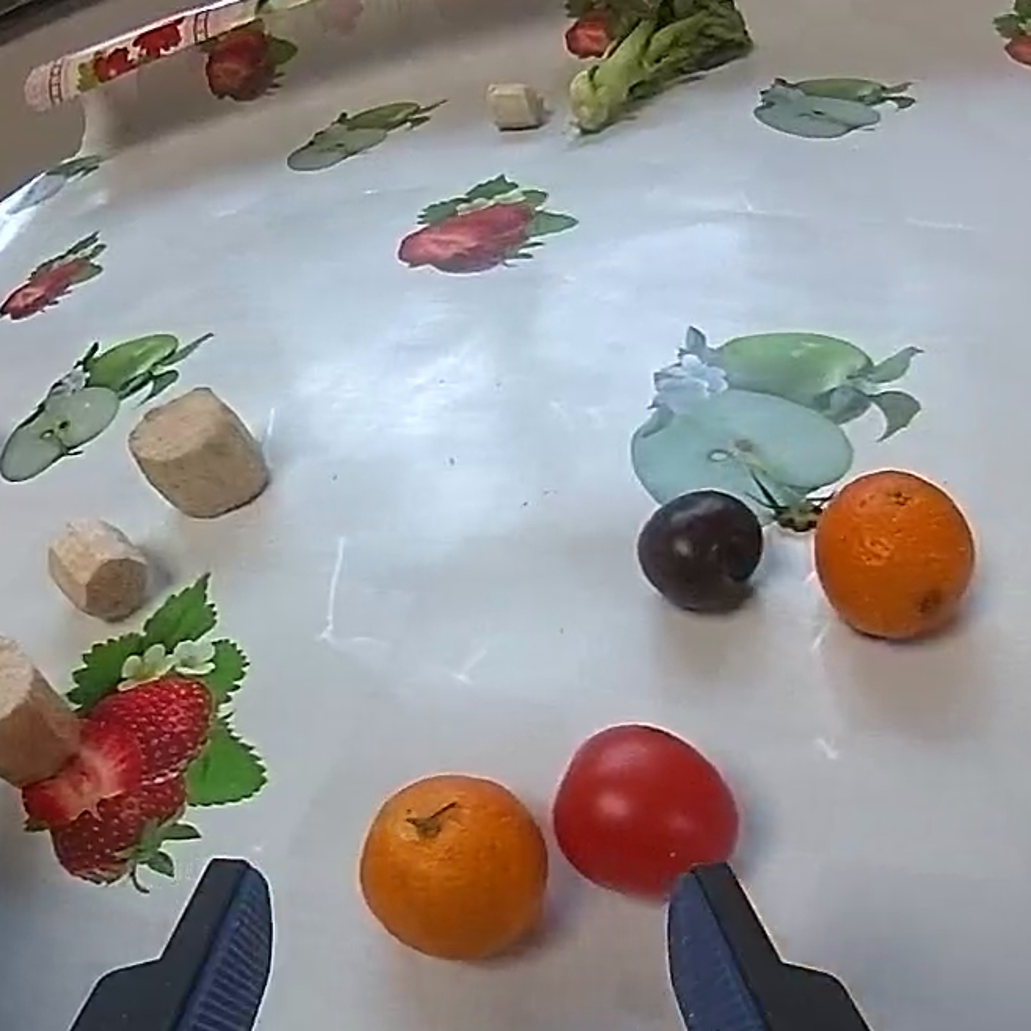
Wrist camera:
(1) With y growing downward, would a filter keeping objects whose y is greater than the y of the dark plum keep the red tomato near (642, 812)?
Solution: Yes.
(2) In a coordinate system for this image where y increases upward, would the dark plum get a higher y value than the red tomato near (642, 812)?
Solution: Yes.
